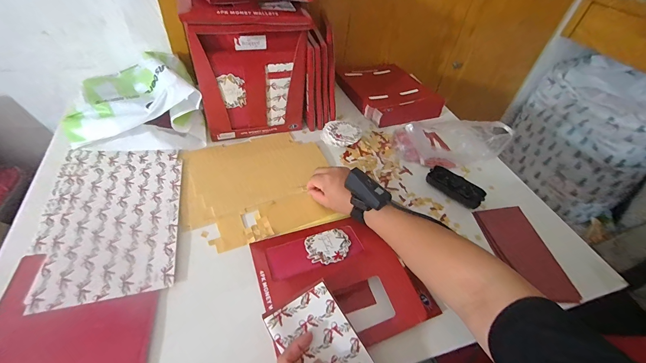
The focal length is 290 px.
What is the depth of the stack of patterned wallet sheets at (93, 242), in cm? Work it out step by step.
Edge pixels: (86, 149), (86, 304)
Real size ≈ 25.8 cm
Size in pixels = 304 - 149 = 155 px
Distance from the camera = focal length * real size / size in pixels = 290 * 25.8 / 155 = 48.3 cm
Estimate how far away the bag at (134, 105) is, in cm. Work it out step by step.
Edge pixels: (62, 119), (202, 118)
Real size ≈ 29.2 cm
Size in pixels = sqrt((202 - 62)^2 + (119 - 118)^2) = 140 px
Distance from the camera = focal length * real size / size in pixels = 290 * 29.2 / 140 = 60.5 cm
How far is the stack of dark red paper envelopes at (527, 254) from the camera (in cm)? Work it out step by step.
Edge pixels: (473, 213), (580, 302)
Real size ≈ 24.2 cm
Size in pixels = sqrt((580 - 473)^2 + (302 - 213)^2) = 139 px
Distance from the camera = focal length * real size / size in pixels = 290 * 24.2 / 139 = 50.5 cm
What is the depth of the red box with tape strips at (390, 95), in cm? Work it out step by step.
Edge pixels: (336, 71), (445, 103)
Real size ≈ 31.1 cm
Size in pixels = sqrt((445 - 336)^2 + (103 - 71)^2) = 114 px
Distance from the camera = focal length * real size / size in pixels = 290 * 31.1 / 114 = 79.1 cm
